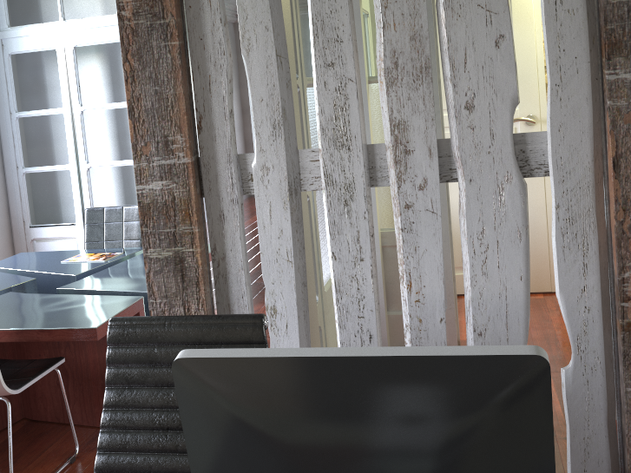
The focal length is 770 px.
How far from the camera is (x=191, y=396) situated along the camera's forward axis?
1.05 m

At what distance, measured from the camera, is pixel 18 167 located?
5.83m

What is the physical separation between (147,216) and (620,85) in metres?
1.31

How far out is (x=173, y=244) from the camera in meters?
2.21

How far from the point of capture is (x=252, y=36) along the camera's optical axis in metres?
2.09

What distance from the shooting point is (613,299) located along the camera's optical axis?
2056mm

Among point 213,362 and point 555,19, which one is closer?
point 213,362

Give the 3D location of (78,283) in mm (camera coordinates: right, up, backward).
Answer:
(-1264, -249, -4095)

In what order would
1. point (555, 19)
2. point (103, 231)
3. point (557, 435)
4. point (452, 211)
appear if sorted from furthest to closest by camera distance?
point (452, 211)
point (103, 231)
point (557, 435)
point (555, 19)

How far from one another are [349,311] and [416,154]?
18.9 inches

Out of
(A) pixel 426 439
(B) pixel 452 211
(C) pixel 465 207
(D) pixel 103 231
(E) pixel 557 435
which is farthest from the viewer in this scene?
(B) pixel 452 211

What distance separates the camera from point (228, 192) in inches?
86.0

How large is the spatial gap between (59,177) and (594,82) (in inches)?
199

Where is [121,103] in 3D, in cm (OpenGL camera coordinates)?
(-144, 98, -557)

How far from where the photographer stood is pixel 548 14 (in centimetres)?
193

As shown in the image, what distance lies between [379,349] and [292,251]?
47.4 inches

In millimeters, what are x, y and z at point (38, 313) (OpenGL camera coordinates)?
(-1274, -354, -3538)

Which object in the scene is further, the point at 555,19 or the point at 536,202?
the point at 536,202

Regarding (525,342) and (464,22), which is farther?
(525,342)

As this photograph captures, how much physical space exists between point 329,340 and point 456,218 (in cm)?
246

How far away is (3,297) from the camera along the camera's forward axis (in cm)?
392

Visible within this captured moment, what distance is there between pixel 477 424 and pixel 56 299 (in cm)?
316

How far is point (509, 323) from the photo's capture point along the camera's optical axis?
2.11m
